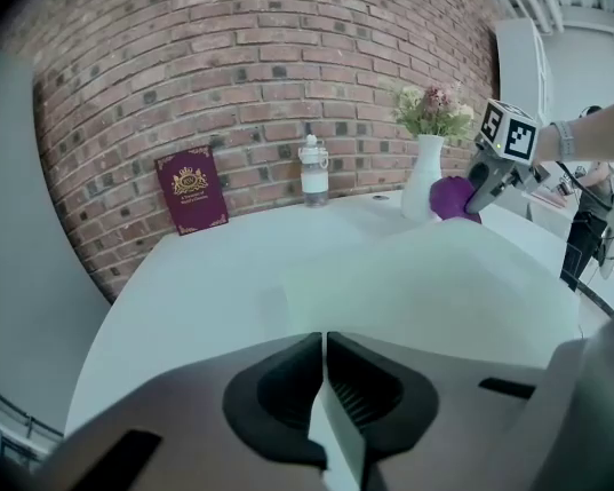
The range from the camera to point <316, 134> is 48.6cm.
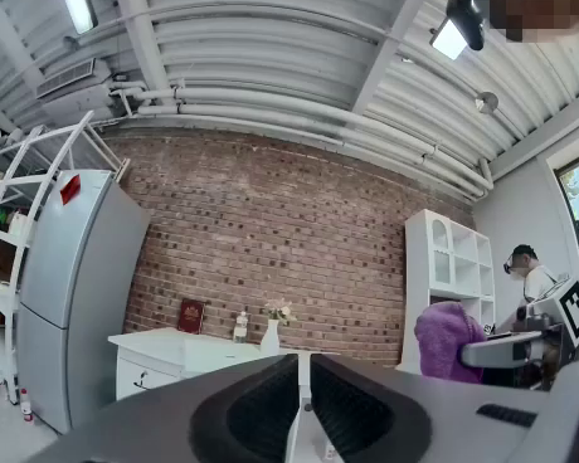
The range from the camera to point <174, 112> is 155.8cm.
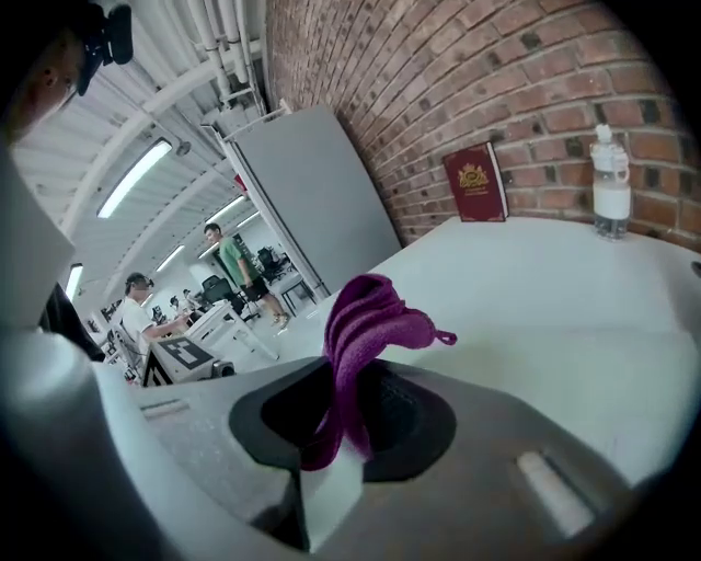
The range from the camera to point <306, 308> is 238.5cm.
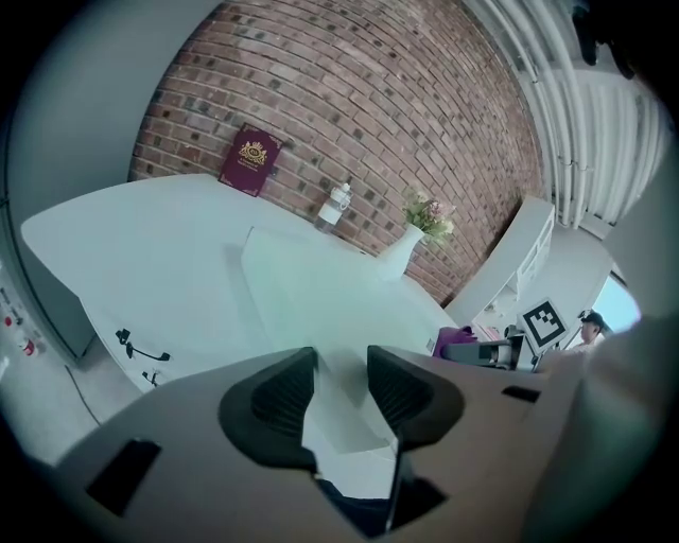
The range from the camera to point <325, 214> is 58.6cm.
